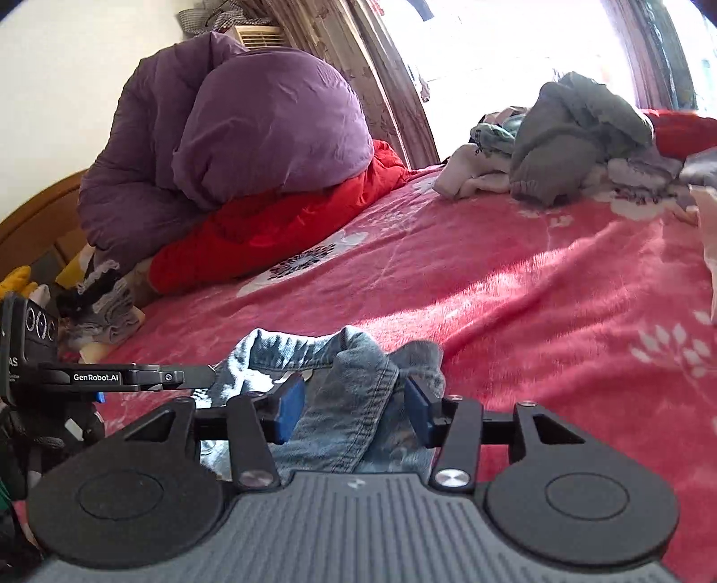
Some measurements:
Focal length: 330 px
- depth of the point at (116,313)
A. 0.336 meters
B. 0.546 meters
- B
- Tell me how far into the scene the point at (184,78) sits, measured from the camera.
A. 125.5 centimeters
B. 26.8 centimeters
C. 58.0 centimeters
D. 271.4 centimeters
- C
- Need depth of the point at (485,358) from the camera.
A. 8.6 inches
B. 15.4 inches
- A
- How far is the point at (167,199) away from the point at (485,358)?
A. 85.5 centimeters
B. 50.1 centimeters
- A
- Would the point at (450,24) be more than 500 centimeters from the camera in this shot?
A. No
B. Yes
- A
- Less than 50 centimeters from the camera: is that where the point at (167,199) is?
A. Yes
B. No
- B
